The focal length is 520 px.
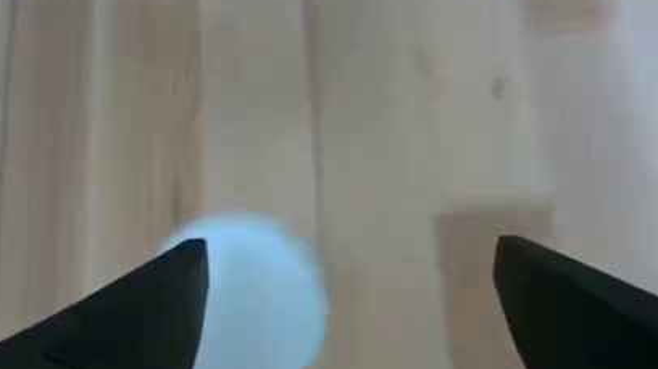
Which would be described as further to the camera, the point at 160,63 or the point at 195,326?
the point at 160,63

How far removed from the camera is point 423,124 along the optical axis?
0.697ft

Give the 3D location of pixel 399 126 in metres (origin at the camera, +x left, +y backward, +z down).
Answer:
(-0.028, -0.211, -0.023)

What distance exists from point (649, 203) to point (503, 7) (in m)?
0.100

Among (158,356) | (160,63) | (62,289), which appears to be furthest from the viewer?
(160,63)

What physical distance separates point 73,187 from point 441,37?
16.1cm

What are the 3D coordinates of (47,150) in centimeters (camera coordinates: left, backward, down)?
(11.0, -19.7, -1.3)

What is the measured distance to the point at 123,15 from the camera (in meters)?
0.213

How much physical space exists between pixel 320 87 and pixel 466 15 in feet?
0.238

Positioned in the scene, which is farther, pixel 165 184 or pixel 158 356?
pixel 165 184

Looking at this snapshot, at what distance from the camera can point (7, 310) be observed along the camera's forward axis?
18.3 centimetres

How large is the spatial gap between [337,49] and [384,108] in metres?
0.032

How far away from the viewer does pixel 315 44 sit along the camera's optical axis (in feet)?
0.713

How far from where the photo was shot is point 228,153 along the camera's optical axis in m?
0.203

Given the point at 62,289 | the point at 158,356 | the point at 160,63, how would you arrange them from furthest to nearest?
1. the point at 160,63
2. the point at 62,289
3. the point at 158,356

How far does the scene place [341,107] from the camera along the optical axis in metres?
0.212

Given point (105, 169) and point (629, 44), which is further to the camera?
point (629, 44)

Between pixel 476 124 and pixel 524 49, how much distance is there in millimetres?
42

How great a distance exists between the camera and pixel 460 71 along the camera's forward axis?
0.720ft

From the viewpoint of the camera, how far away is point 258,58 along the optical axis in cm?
21.4

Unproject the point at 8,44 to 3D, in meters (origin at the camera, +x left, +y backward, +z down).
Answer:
(0.132, -0.206, -0.058)

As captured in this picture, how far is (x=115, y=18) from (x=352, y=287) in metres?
0.147

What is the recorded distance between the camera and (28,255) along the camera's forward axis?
0.188m
